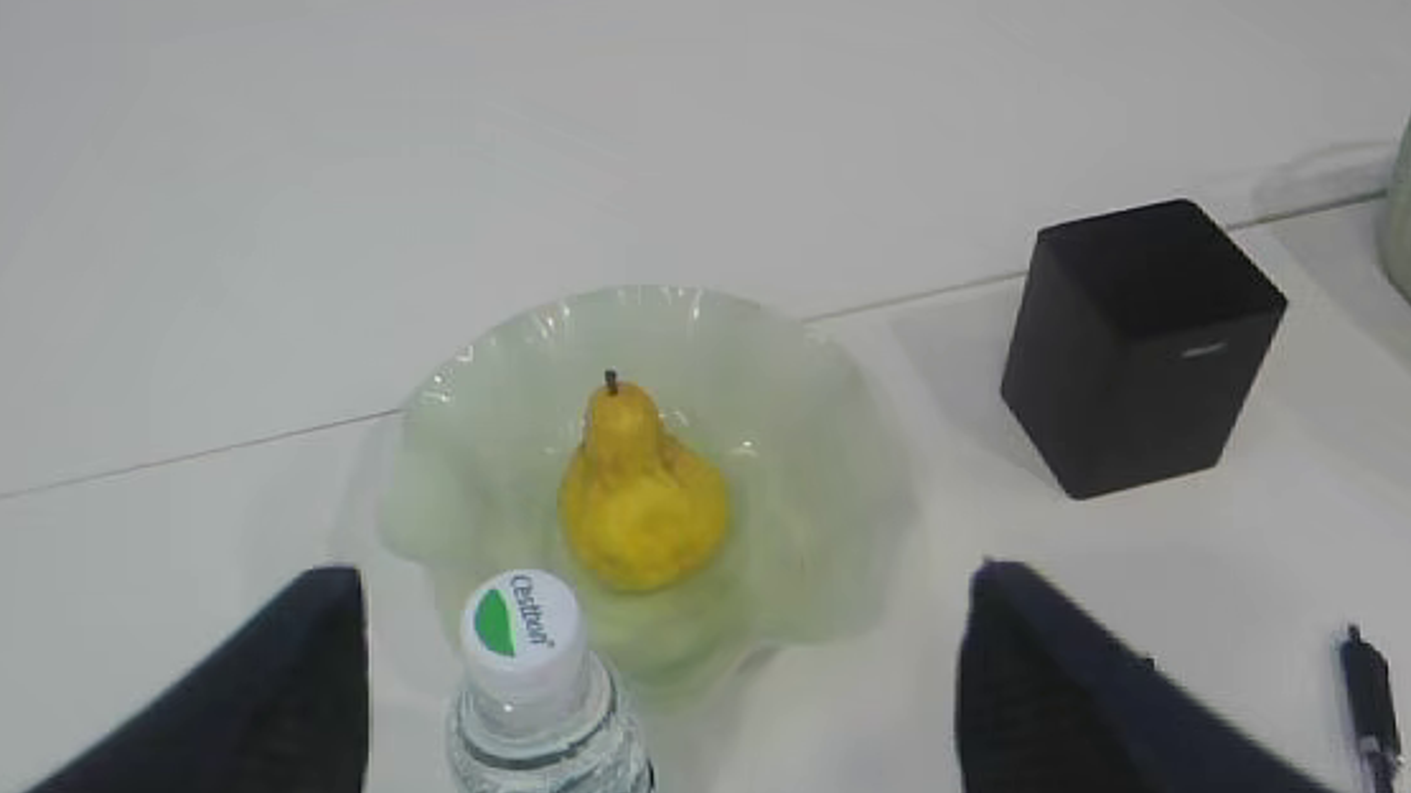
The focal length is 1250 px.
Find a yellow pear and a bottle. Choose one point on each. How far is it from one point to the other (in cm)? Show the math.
Yellow pear: pixel (641, 499), depth ≈ 50.0 cm
Bottle: pixel (545, 745), depth ≈ 33.9 cm
Difference in the image plane ≈ 5.1 cm
Depth difference = 50.0 − 33.9 = 16.1 cm
Total distance = √(difference in the image plane² + depth difference²) = √(5.1² + 16.1²) = 16.9 cm
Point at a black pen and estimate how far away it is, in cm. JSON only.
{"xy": [1363, 664], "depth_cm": 49.3}
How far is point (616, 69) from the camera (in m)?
0.83
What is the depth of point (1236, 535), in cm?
54.8
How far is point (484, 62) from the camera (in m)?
0.84
